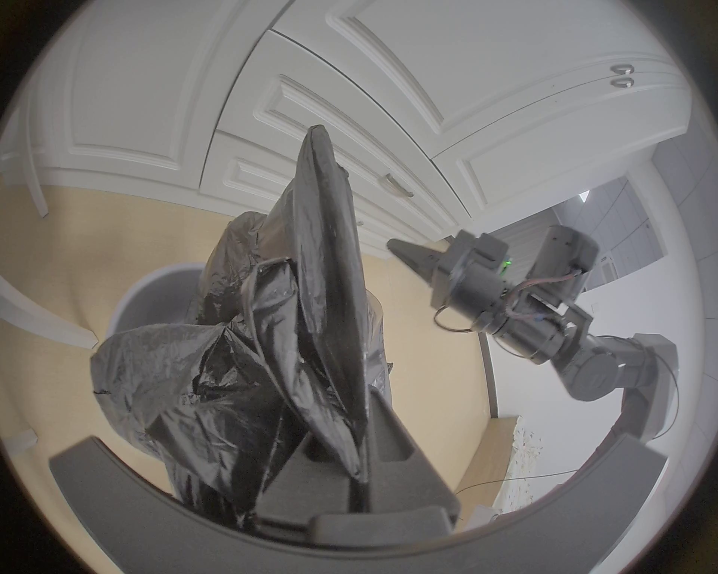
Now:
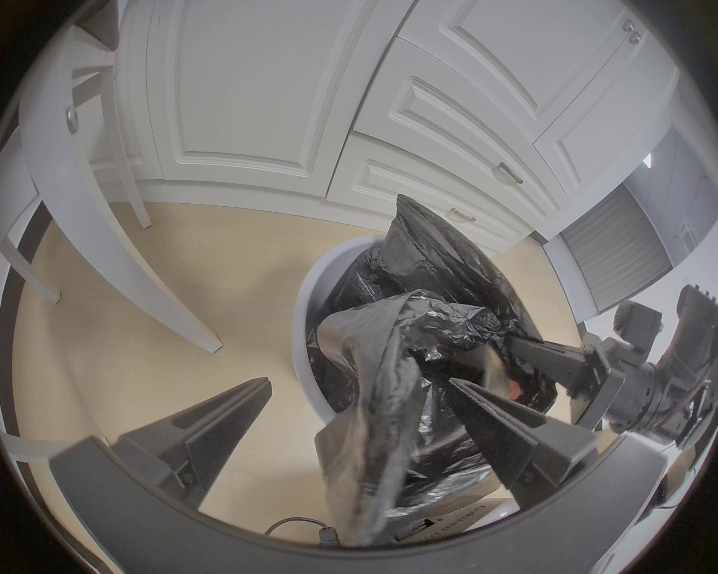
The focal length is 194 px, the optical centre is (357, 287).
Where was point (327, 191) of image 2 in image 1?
[200, 184]
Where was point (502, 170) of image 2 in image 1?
[388, 181]
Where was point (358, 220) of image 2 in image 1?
[237, 212]
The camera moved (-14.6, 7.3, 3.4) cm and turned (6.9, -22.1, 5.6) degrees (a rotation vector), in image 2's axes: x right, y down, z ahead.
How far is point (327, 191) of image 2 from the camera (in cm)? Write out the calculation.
Same point in image 1: (200, 184)
Lens distortion: too large to triangulate
Depth ≈ 43.3 cm
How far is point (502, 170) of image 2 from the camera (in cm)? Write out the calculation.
Same point in image 1: (388, 181)
Lens distortion: too large to triangulate
Depth ≈ 36.5 cm
